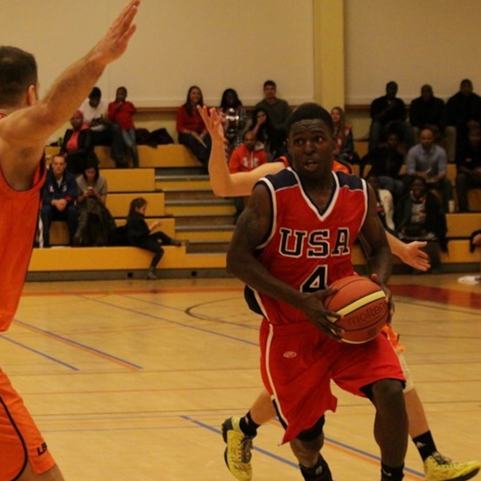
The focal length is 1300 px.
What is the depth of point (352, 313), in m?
4.922
